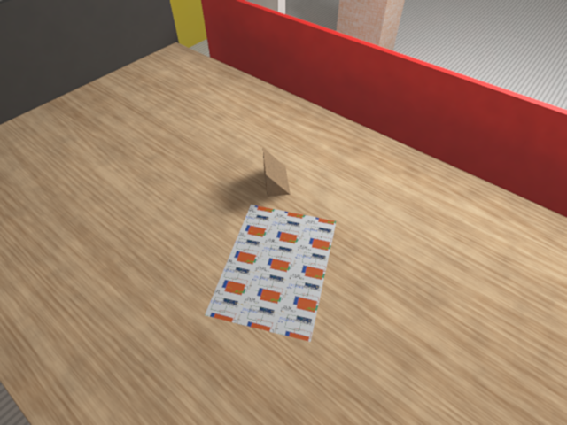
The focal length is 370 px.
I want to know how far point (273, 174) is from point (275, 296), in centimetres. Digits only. 30.2
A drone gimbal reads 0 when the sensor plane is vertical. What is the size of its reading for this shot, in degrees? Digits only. 50
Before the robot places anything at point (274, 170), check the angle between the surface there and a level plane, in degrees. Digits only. 52
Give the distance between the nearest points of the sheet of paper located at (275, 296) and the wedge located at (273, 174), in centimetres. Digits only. 3.5
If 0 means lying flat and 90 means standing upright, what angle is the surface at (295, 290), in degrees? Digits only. 0
